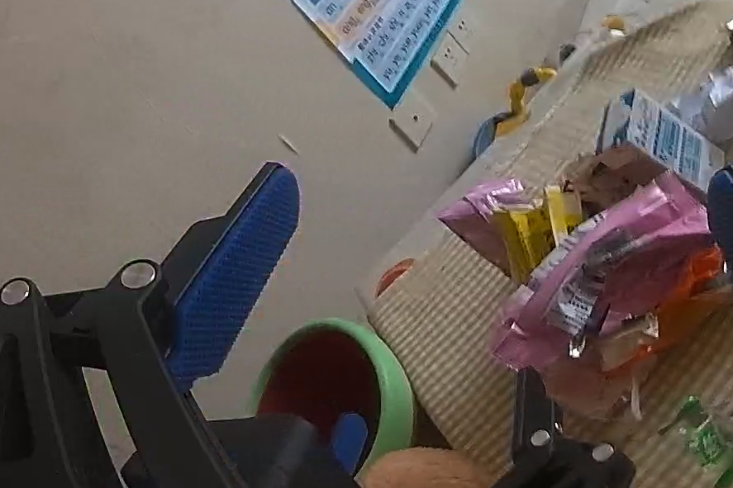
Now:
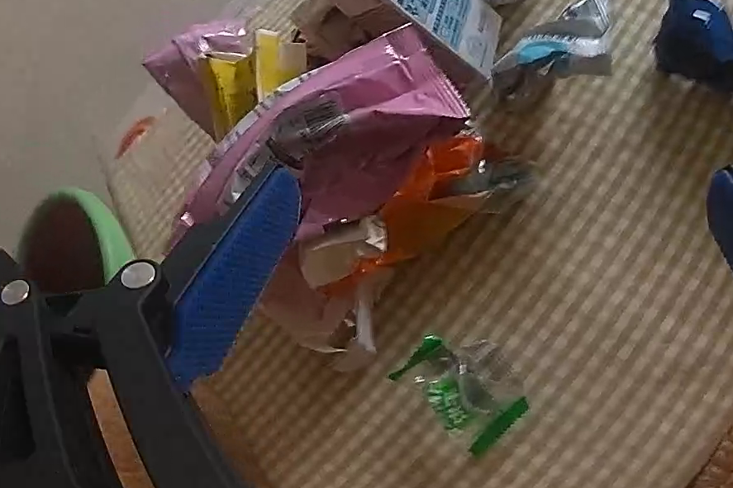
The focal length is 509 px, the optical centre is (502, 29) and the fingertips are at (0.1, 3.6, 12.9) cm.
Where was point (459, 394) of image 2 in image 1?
[715, 436]
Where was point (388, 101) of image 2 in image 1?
[664, 228]
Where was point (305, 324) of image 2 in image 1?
[588, 403]
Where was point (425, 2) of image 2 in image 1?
[671, 150]
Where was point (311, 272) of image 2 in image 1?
[608, 358]
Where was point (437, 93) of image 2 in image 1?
[698, 217]
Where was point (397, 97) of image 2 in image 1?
[670, 223]
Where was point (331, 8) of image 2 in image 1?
[598, 164]
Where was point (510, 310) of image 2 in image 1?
out of view
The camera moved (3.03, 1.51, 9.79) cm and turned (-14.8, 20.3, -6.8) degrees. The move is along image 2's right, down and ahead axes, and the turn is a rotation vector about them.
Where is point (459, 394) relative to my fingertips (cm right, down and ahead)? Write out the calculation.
In image 1: (715, 436)
Lens distortion: too large to triangulate
Depth ~ 19.3 cm
Right of the camera ~ -2.0 cm
Down from the camera ~ 17.2 cm
Offset = (right, down, depth) - fingertips = (-2.0, 17.2, 19.3) - (0.1, 3.6, 12.9) = (-2.1, 13.6, 6.4) cm
Would the fingertips close on that exact spot? no
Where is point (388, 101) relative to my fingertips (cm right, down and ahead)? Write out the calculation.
In image 1: (664, 228)
Lens distortion: too large to triangulate
Depth ~ 20.9 cm
Right of the camera ~ -4.8 cm
Down from the camera ~ 3.1 cm
Offset = (right, down, depth) - fingertips = (-4.8, 3.1, 20.9) - (0.1, 3.6, 12.9) = (-4.9, -0.5, 8.0) cm
Would the fingertips close on that exact spot? no
